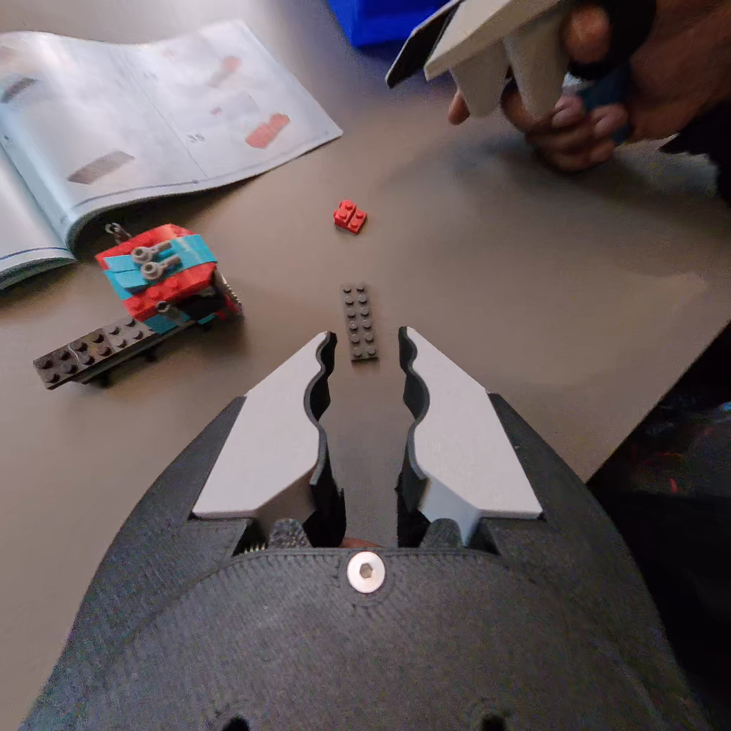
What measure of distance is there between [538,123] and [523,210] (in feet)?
0.169

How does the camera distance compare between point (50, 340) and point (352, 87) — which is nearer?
point (50, 340)

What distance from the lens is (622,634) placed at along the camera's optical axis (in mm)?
47

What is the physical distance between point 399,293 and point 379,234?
0.144 ft

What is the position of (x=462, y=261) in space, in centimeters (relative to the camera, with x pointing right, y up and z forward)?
(6.4, 6.9, 20.4)

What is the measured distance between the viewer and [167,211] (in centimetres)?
18.8

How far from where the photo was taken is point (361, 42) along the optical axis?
0.230 meters

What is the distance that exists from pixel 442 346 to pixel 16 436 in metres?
0.225

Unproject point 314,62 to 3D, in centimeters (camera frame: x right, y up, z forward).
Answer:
(-3.8, 22.8, 23.1)

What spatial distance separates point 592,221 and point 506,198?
67 millimetres

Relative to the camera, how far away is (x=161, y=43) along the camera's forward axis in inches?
8.52

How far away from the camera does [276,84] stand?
0.221 m

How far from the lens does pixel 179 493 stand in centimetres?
6.7

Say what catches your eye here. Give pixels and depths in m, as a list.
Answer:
- dark studded plate (359, 322): 0.183 m
- grey bench (514, 296): 0.202 m

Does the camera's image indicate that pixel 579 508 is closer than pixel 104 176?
Yes

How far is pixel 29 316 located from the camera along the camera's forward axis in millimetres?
164

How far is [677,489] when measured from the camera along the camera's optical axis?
17.5 centimetres
